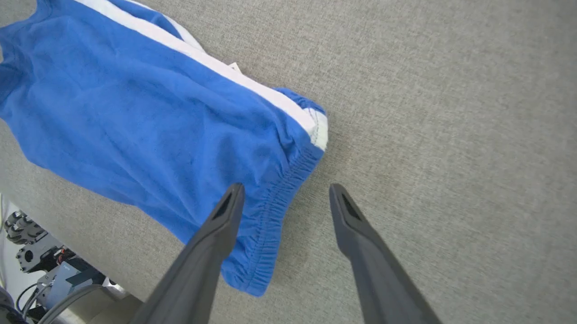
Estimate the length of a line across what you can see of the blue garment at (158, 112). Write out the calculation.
Physical size ≈ 13.7 cm
Edge pixels: (111, 198), (194, 48)
Apparent size = √((194 - 111)² + (198 - 48)²) = 171 px
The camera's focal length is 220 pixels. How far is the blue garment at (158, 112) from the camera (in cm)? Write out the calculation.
Depth = focal length × physical size / apparent size = 220 × 13.7 / 171 = 17.6 cm
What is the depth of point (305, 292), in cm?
16.4
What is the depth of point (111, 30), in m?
0.176
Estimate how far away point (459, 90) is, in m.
0.158
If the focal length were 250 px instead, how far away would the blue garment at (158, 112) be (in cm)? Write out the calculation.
Depth = focal length × physical size / apparent size = 250 × 13.7 / 171 = 20.0 cm
